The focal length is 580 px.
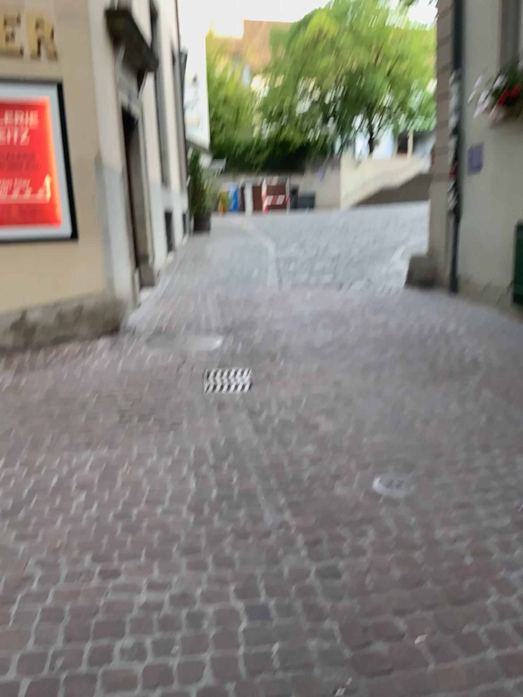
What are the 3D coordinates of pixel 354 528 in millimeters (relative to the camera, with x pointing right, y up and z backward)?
(395, -785, -2520)

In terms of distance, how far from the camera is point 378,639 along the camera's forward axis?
1.91 meters

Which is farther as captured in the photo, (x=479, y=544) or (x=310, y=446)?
(x=310, y=446)

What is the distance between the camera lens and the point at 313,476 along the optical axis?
2.99 meters

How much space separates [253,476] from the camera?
2998mm

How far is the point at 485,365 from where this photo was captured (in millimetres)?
4594

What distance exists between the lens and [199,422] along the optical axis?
12.2 ft

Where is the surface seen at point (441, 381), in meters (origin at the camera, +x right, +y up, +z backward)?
(1.31, -0.25, -4.28)

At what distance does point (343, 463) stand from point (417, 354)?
6.82ft

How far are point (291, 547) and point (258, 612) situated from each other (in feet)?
1.33

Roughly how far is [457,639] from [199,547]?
40.5 inches

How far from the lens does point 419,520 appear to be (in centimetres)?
256

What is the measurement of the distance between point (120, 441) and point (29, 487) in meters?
0.66

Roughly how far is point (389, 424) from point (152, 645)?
210cm

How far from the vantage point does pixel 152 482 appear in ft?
9.61

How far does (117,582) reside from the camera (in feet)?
7.09

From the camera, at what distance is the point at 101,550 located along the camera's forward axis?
235cm

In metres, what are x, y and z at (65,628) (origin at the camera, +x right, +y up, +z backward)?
(-0.65, -0.94, -1.94)

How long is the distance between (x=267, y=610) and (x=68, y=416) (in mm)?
2230
